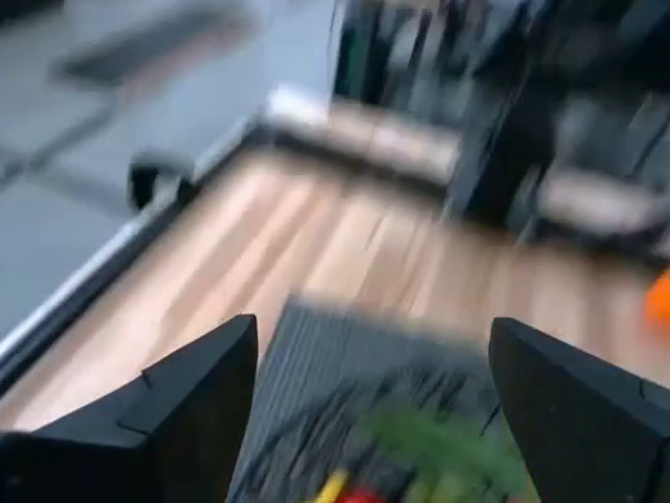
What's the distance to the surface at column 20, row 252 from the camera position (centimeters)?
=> Roughly 165.1 centimeters
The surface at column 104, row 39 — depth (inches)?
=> Roughly 113.3 inches
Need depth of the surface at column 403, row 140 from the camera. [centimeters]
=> Roughly 78.0 centimeters
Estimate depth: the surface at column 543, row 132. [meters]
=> Roughly 0.559 meters
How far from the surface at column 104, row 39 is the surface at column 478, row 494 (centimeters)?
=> Roughly 328.0 centimeters
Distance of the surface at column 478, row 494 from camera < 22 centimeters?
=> No
